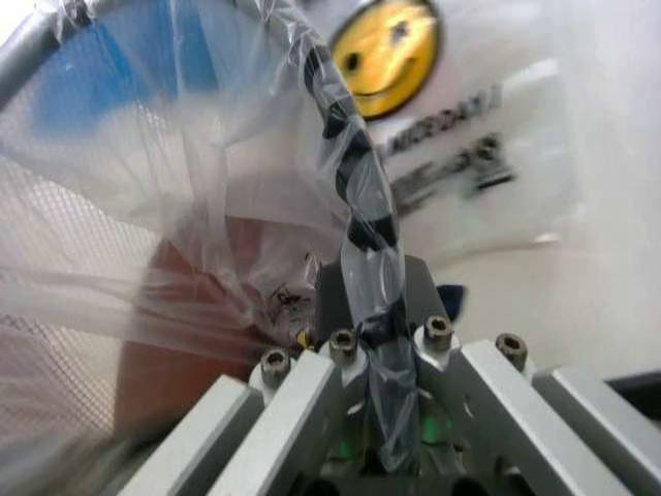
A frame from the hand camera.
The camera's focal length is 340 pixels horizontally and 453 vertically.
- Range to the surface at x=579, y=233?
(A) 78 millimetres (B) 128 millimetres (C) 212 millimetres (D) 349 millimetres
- (D) 349 millimetres
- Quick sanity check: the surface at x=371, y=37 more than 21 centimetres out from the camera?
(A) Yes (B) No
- (A) Yes
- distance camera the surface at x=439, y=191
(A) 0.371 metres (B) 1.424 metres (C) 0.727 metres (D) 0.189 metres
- (A) 0.371 metres
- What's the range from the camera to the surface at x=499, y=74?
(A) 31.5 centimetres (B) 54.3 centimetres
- (A) 31.5 centimetres
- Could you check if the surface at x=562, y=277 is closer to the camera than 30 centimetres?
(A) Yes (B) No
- (B) No
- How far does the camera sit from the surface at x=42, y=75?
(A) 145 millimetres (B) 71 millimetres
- (A) 145 millimetres
